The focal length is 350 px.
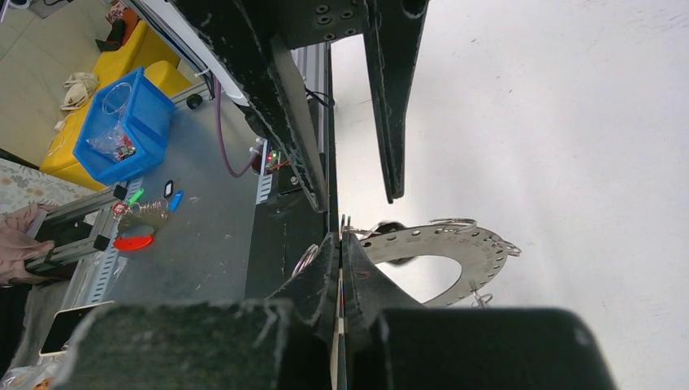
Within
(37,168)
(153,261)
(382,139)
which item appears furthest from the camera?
(37,168)

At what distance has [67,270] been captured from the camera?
781 millimetres

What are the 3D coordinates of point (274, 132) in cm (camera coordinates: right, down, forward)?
(-2.7, -2.5, 13.1)

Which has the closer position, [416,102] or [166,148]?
[416,102]

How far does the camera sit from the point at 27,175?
2043mm

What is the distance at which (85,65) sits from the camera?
2615 mm

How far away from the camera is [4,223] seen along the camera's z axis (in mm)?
799

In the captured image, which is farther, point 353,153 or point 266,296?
point 353,153

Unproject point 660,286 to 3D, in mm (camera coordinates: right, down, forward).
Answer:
(287, 81, 317)

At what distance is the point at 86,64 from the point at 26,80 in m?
0.476

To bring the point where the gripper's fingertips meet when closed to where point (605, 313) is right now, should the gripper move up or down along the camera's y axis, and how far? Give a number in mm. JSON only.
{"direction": "down", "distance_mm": 90}

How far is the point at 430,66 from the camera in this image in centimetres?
57.8

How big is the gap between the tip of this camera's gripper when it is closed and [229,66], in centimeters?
7.9

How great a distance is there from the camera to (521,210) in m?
0.402

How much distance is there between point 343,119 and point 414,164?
174 millimetres

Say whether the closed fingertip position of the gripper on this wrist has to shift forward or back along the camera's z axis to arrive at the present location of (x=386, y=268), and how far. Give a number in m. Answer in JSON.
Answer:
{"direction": "forward", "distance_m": 0.285}

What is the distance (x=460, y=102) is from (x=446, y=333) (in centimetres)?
53.2

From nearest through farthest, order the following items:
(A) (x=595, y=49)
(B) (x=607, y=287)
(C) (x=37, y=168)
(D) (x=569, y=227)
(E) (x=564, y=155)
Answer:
(B) (x=607, y=287) < (D) (x=569, y=227) < (E) (x=564, y=155) < (A) (x=595, y=49) < (C) (x=37, y=168)

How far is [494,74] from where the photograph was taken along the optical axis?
514 mm

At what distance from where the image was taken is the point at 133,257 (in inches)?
26.10

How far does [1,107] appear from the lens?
6.837 feet

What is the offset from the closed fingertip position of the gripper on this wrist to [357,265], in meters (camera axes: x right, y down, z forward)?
(0.005, 0.002, -0.046)

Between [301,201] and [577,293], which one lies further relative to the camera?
[301,201]

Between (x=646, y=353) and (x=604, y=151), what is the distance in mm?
212

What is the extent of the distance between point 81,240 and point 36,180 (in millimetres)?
1865

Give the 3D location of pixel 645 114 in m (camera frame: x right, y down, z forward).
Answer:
(0.342, -0.095, 0.395)

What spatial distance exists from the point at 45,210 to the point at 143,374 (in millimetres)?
1103
